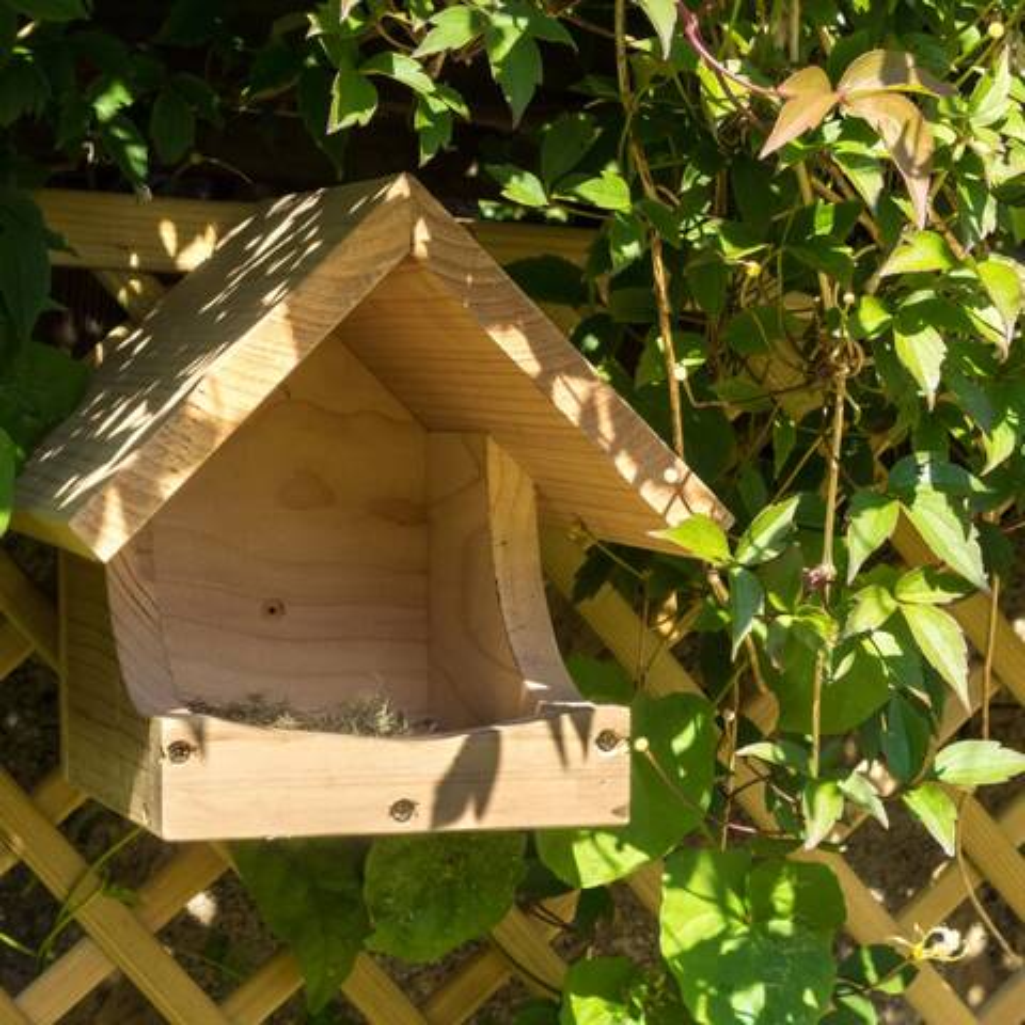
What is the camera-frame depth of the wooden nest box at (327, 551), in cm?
99.5
